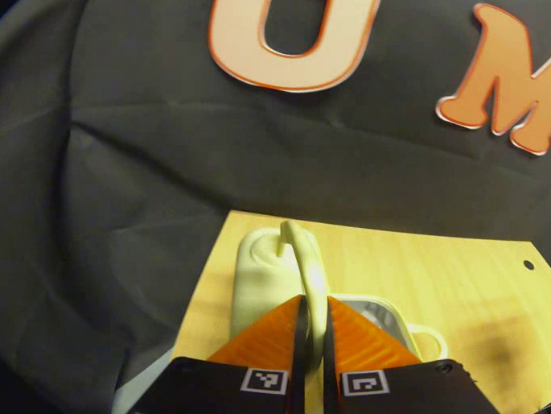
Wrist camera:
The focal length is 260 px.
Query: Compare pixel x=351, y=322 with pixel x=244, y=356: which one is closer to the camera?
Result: Pixel x=244, y=356.
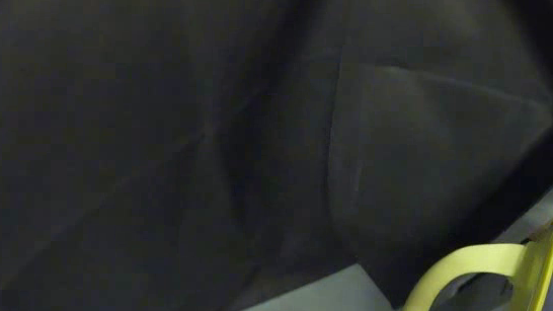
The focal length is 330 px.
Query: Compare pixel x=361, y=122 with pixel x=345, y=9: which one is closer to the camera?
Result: Pixel x=345, y=9.
